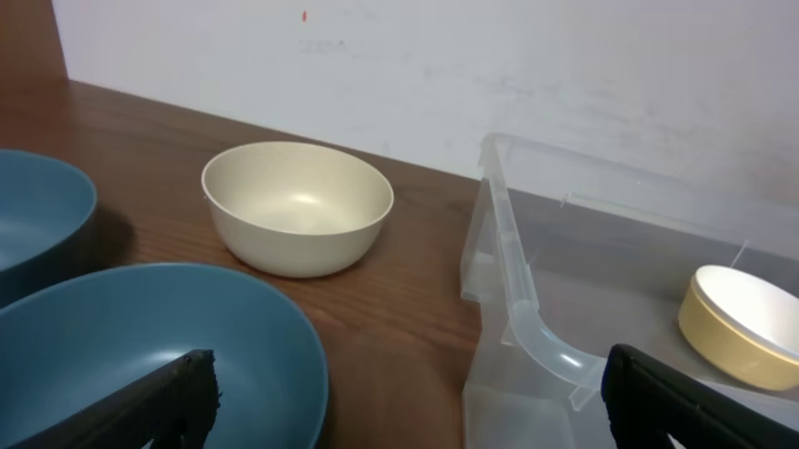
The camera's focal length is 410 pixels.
Can I get the width of the cream bowl at (301, 200), in centimetres? Digits only. 14.8
Need depth of the blue bowl at (98, 329) from the camera. Use centimetres. Digits only. 24.1
Camera-wise, the yellow bowl at (739, 324) or the cream bowl at (301, 200), which is closer? yellow bowl
